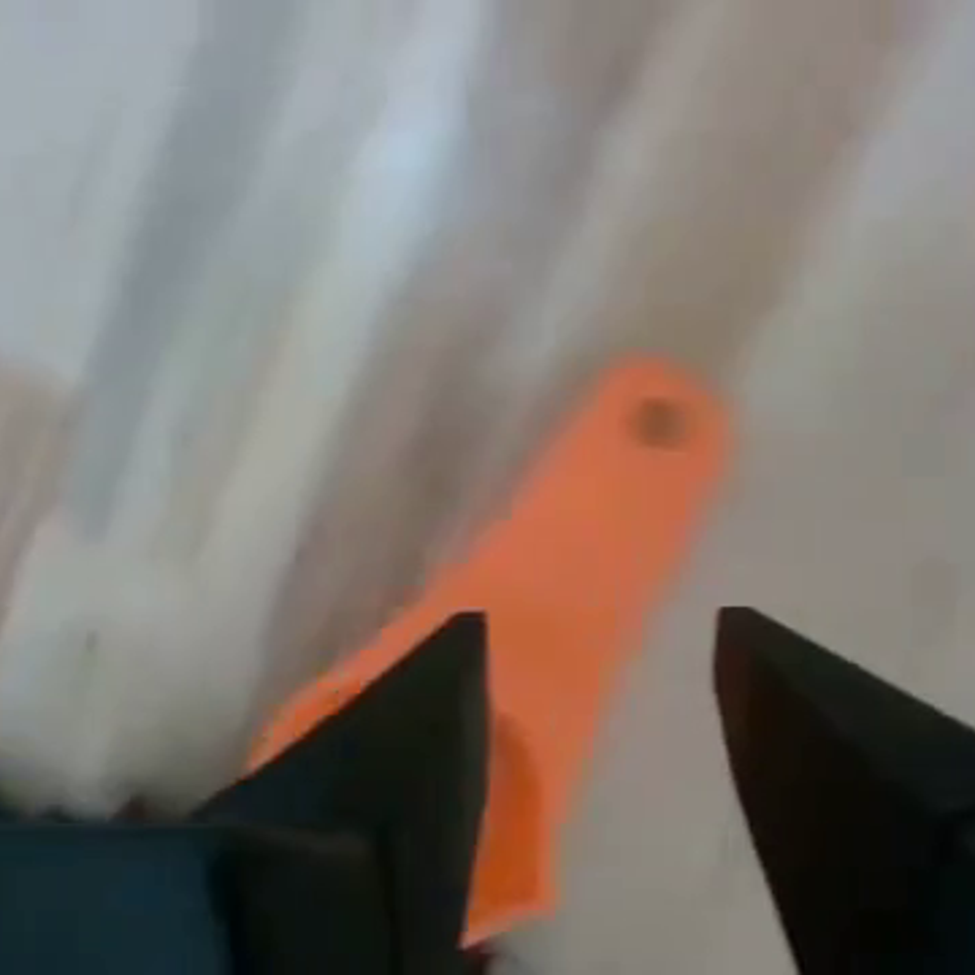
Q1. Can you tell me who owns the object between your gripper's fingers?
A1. I can't tell who owns it from a photo.

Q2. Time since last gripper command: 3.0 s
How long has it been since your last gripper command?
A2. It has been 3.0 s since my last gripper command.

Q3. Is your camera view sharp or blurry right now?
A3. The view is blurry, with the background especially smeared.

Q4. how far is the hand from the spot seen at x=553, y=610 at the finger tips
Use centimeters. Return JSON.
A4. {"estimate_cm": 6.1}

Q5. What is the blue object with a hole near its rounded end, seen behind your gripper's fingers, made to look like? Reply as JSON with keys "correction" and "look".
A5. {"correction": "The object is orange, not blue.", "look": "a flat handle-like shape with a rounded end that has a dark hole in it"}

